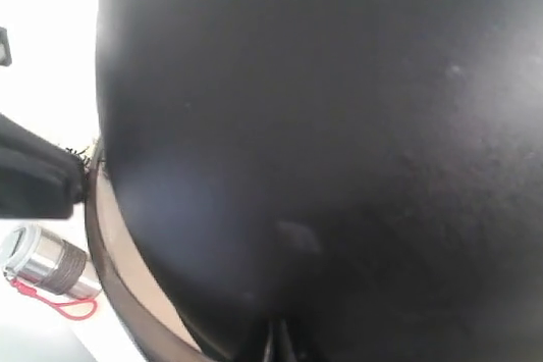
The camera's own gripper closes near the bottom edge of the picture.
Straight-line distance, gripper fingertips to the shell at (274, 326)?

I estimate 13 millimetres.

